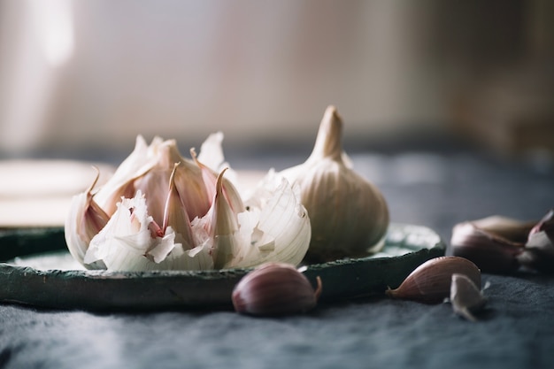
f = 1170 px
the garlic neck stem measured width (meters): 0.009
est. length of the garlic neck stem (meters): 0.021
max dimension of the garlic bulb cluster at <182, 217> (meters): 0.083
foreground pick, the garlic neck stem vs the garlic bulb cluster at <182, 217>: garlic bulb cluster
